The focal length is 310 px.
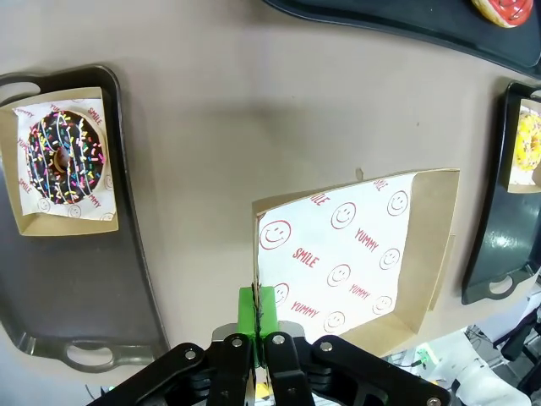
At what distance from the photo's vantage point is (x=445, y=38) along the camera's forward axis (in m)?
0.296

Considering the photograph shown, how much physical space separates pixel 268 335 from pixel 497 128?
457 millimetres

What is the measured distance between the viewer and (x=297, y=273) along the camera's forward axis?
17.2 cm

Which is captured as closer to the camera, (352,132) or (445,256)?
(352,132)

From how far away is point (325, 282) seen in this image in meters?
0.184

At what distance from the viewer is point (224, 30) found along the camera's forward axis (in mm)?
270

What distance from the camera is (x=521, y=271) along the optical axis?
50.6cm

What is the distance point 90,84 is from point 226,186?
0.597 feet

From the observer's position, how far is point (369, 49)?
0.299 metres

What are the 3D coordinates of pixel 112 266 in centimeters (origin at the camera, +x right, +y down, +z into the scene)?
(-18.8, 7.0, 33.9)

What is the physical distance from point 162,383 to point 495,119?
0.506 meters

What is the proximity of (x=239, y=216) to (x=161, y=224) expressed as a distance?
0.090 m

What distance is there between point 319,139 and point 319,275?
192mm

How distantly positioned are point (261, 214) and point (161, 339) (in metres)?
0.339

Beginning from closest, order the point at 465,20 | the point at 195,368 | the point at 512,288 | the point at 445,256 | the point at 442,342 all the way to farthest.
the point at 195,368 < the point at 465,20 < the point at 445,256 < the point at 512,288 < the point at 442,342

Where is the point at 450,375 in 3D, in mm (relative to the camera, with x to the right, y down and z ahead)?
(492, 444, 626)

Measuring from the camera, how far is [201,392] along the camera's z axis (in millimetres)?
91

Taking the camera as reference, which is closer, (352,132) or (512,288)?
(352,132)

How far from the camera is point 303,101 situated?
0.311m

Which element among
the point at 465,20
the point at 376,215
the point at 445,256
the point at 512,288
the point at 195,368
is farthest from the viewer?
the point at 512,288

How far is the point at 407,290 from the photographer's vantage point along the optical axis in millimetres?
214

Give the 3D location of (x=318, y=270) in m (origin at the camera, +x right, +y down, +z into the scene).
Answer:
(0.031, 0.036, 0.178)

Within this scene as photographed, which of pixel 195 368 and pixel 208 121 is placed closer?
pixel 195 368
